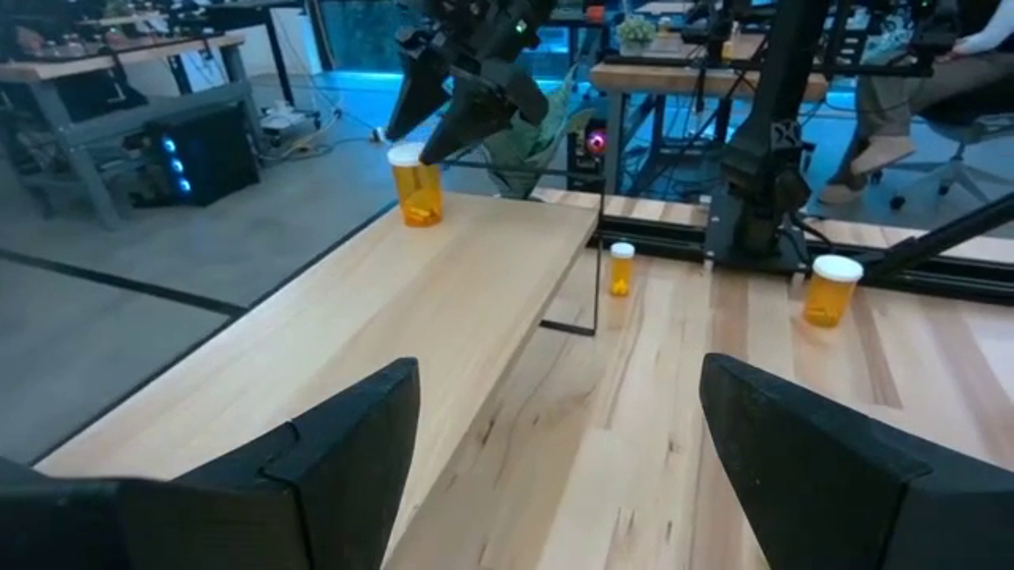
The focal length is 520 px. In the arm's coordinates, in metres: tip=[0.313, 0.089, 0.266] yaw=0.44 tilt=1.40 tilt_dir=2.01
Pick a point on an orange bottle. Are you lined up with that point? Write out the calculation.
Orange bottle: at (419, 184)
Spot straight below the gripper: below the image
Offset right in the image ≈ -0.093 m
Offset up in the image ≈ 0.352 m
Image right, in the arm's axes = (cos(yaw), sin(yaw)) = (cos(0.44), sin(0.44)) = (0.905, 0.426)
Image up, in the arm's axes = (-sin(yaw), cos(yaw)) = (-0.426, 0.905)
Move = offset right × image right + offset up × image up = -0.093 × (0.905, 0.426) + 0.352 × (-0.426, 0.905) = (-0.234, 0.279) m
Goal = tip + move = (0.313, 0.089) + (-0.234, 0.279) = (0.079, 0.368) m
Distance to move = √((-0.234)² + 0.279²) = 0.364 m
Lined up (within 0.02 m)? 0.364 ≥ 0.02, so no
